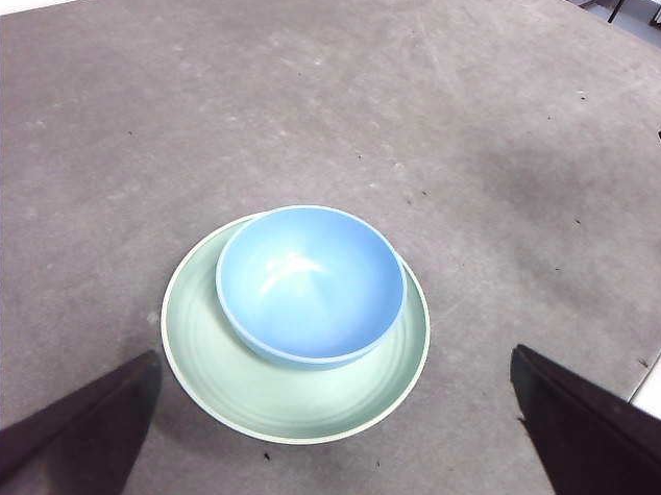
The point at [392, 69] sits 64.3 cm from the camera.
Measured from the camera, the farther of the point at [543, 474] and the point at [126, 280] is the point at [126, 280].
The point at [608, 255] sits 47.5 cm from the camera.
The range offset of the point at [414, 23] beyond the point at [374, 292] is 36.6 cm.
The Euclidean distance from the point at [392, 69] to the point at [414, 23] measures 15.0 cm.
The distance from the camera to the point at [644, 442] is 7.5 cm.
